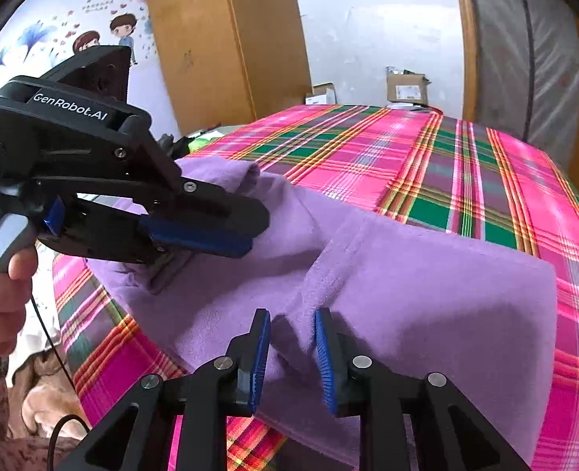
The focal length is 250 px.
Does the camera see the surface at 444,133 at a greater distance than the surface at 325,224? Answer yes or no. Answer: Yes.
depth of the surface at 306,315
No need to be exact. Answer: Approximately 13 cm.
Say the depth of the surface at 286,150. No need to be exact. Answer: Approximately 37 cm.
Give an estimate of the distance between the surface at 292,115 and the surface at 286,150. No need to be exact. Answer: Approximately 28 cm.
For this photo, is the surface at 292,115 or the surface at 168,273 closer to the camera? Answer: The surface at 168,273.
